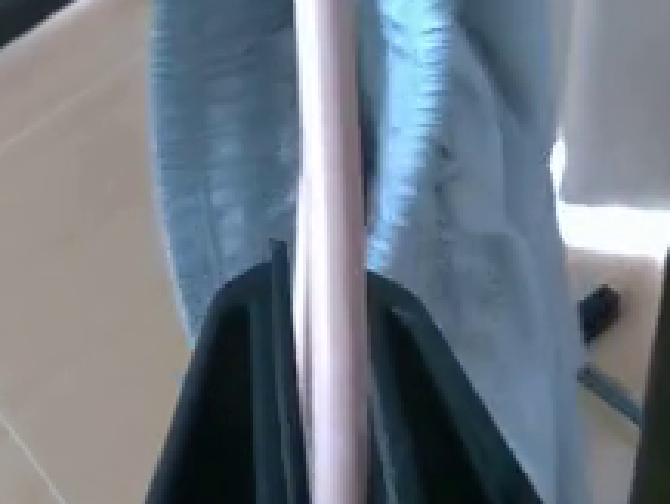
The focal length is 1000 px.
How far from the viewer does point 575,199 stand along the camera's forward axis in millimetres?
1306

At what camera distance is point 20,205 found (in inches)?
65.29

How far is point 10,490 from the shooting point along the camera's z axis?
131.3cm

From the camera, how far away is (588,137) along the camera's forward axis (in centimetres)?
120.1

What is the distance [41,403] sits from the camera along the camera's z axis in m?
1.390
